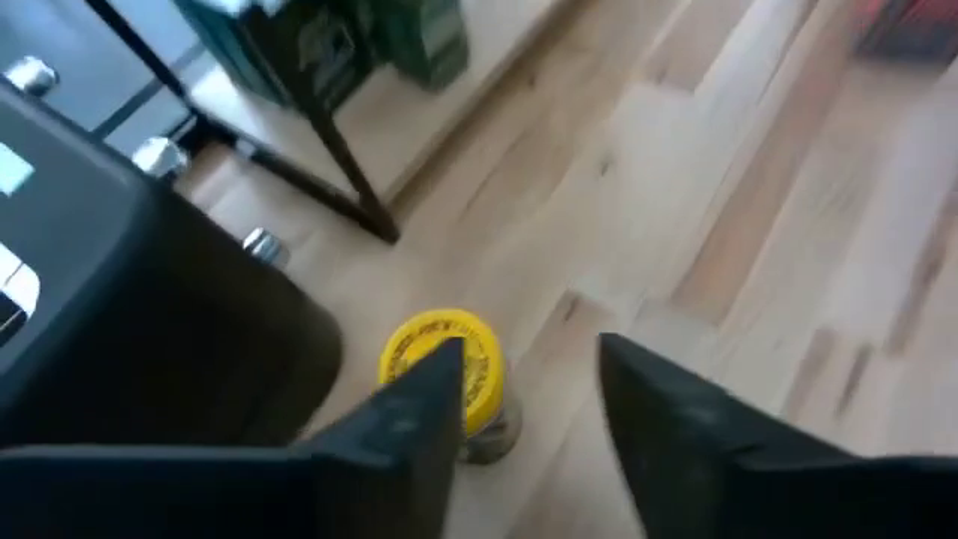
**Question:** After going 100 mm forward, am I still short of the yellow lid at (x=434, y=327)?
**Answer:** Nope.

**Question:** For the yellow lid at (x=434, y=327), what's the left/right correction for the gripper (millimeters)?
**Answer:** Close to 29 mm left.

